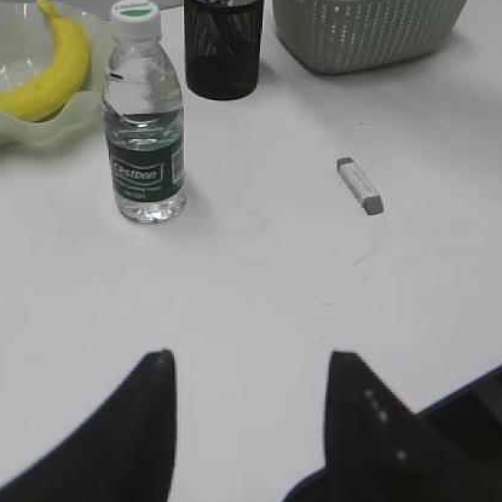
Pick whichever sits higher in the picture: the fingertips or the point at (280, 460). the fingertips
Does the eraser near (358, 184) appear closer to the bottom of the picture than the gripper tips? no
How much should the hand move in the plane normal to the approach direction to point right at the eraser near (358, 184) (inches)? 4.0 inches right, then 2.9 inches down
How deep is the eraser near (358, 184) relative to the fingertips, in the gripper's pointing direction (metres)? about 0.400 metres
